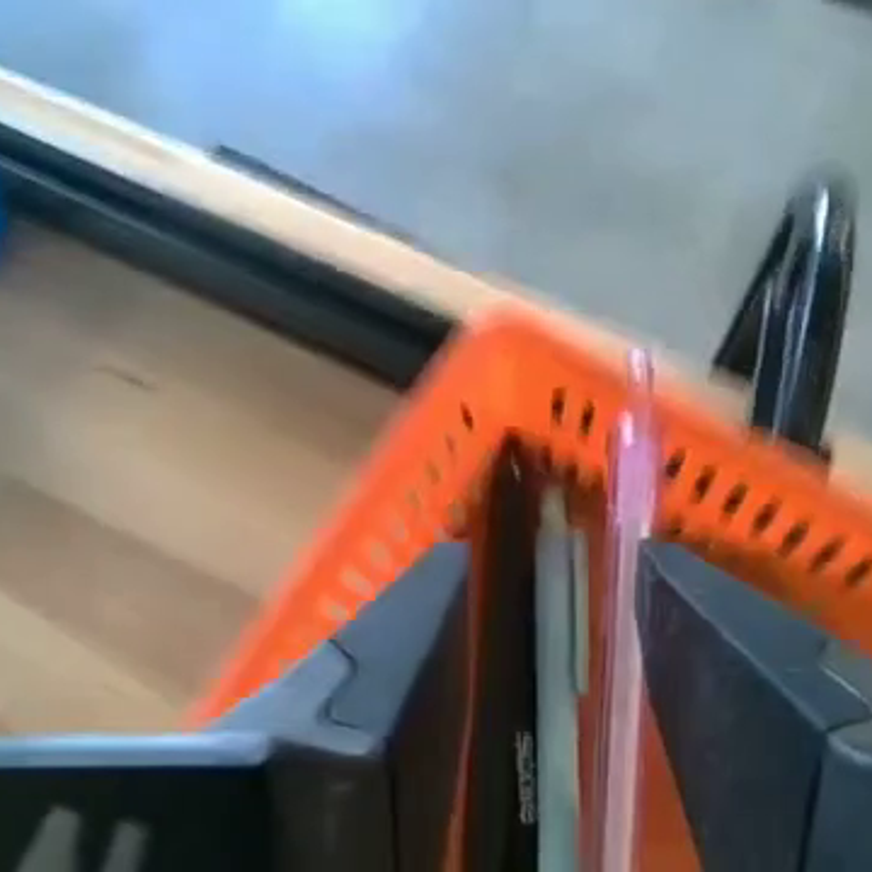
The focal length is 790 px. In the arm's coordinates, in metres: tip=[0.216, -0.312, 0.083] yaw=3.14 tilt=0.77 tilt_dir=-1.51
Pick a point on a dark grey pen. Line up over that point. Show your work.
Dark grey pen: at (548, 633)
Going straight down, the gripper lands at: (555, 652)
Offset right in the picture ~ -0.001 m
Offset up in the picture ~ 0.004 m
Picture right, in the arm's axes = (cos(yaw), sin(yaw)) = (cos(3.14), sin(3.14)) = (-1.000, 0.002)
Picture up, in the arm's axes = (-sin(yaw), cos(yaw)) = (-0.002, -1.000)
Move = offset right * picture right + offset up * picture up = -0.001 * (-1.000, 0.002) + 0.004 * (-0.002, -1.000) = (0.001, -0.004) m
New position = tip + move = (0.216, -0.312) + (0.001, -0.004) = (0.217, -0.316) m
Distance to move = sqrt(0.001**2 + (-0.004)**2) = 0.004 m
Lined up to begin with (within 0.02 m)? 0.004 < 0.02, so yes
